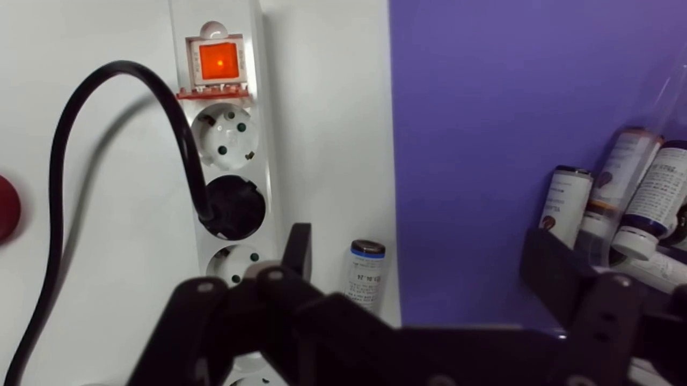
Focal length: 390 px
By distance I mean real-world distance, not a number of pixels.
Straight-line distance, the point at (x=517, y=26) to the point at (x=299, y=170): 18.0 cm.
The estimated depth of the point at (x=48, y=332) from the camera is 27.6 cm.
distance from the point at (x=154, y=197) to the point at (x=383, y=78) is roughly 17.7 cm
The point at (x=273, y=322) and the point at (x=267, y=278) are 1.3 cm apart.
The photo places the point at (x=154, y=197) at a depth of 27.0 cm.
The point at (x=299, y=170) is at a depth of 27.4 cm.
The photo places the point at (x=517, y=26) at a depth of 27.1 cm.
The z-distance from the camera to the point at (x=267, y=278) is 11.3 cm.
